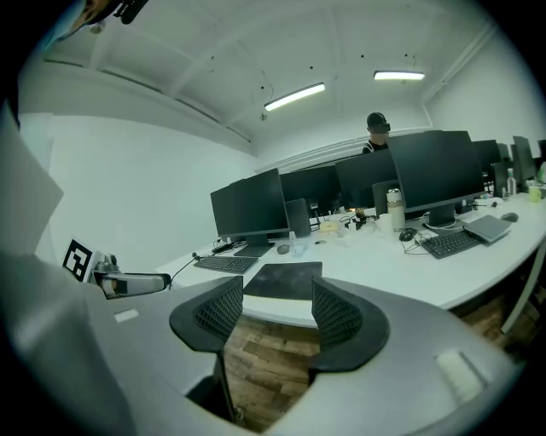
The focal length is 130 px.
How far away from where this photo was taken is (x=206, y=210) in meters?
2.027

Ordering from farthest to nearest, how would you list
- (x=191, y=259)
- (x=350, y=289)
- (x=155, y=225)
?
(x=155, y=225), (x=191, y=259), (x=350, y=289)

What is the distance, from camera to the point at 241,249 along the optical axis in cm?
87.1

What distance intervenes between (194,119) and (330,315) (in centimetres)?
330.3

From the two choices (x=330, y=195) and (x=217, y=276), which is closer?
(x=217, y=276)

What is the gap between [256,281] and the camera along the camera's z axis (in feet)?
1.431

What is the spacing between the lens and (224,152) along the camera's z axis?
2.710m

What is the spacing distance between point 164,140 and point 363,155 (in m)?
2.546

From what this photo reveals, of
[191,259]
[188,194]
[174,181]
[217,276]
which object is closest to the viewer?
[217,276]

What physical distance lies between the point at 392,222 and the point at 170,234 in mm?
2160

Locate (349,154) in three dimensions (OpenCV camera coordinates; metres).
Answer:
(1.873, -1.525, 2.749)

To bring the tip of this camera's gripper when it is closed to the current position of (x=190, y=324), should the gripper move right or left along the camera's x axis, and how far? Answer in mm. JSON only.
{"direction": "left", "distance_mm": 29}

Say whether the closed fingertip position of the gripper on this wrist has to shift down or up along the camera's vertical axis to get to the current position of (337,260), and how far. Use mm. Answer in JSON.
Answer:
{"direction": "down", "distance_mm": 118}

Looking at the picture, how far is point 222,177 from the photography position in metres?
2.498

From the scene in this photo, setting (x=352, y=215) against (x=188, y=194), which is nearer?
(x=352, y=215)

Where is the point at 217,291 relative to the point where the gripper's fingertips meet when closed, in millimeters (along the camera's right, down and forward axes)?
(-31, -3, -32)

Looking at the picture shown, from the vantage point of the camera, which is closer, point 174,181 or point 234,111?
point 174,181

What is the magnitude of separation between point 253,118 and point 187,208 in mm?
2951

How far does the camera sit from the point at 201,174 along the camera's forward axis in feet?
6.780

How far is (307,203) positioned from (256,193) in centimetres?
46.2

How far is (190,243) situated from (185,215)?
43.5cm

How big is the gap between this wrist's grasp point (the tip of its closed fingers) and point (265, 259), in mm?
542

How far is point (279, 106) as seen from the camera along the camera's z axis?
207.1cm

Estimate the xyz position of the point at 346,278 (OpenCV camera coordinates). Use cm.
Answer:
(21.9, 19.0, 33.4)

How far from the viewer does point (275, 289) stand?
0.374 meters

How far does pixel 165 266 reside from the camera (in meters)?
0.754

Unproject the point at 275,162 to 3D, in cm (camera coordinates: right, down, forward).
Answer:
(3.7, -153.1, 350.1)
